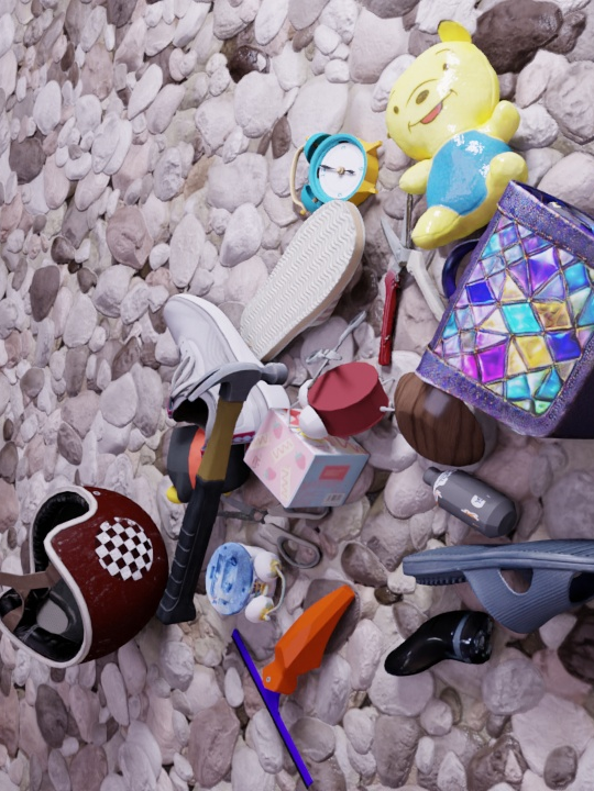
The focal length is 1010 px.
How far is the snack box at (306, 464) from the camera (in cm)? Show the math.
Edge pixels: (254, 436), (351, 493)
True size across the line of sight ≈ 13.0 cm
Size in the image = √((351 − 254)² + (493 − 436)²) = 113 px
Distance from the camera = focal length × true size ÷ size in the image = 1010 × 13.0 ÷ 113 = 116.2 cm
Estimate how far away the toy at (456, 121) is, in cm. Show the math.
Edge pixels: (438, 25), (482, 229)
True size across the line of sight ≈ 21.9 cm
Size in the image = √((482 − 438)² + (229 − 25)²) = 209 px
Distance from the camera = focal length × true size ÷ size in the image = 1010 × 21.9 ÷ 209 = 105.8 cm
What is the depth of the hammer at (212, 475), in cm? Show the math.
Edge pixels: (257, 362), (158, 618)
True size across the line of sight ≈ 31.2 cm
Size in the image = √((257 − 158)² + (618 − 362)²) = 274 px
Distance from the camera = focal length × true size ÷ size in the image = 1010 × 31.2 ÷ 274 = 115.0 cm
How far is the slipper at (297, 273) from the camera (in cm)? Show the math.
Edge pixels: (357, 208), (257, 356)
True size across the line of sight ≈ 21.6 cm
Size in the image = √((357 − 257)² + (356 − 208)²) = 179 px
Distance from the camera = focal length × true size ÷ size in the image = 1010 × 21.6 ÷ 179 = 121.9 cm
